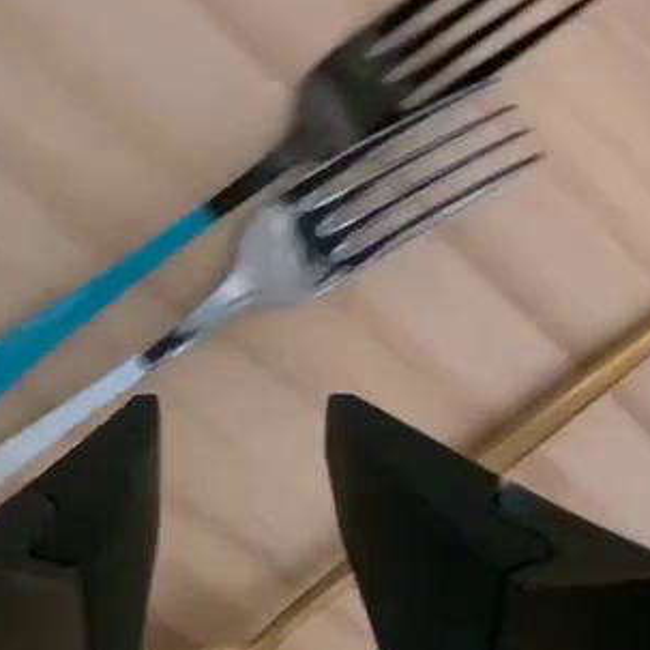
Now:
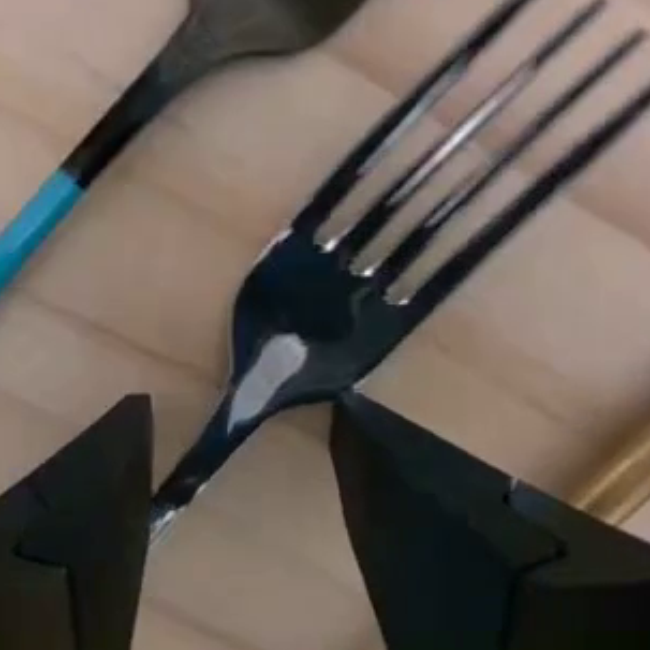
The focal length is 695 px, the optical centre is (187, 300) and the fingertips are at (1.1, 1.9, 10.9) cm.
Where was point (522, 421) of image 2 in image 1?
[438, 409]
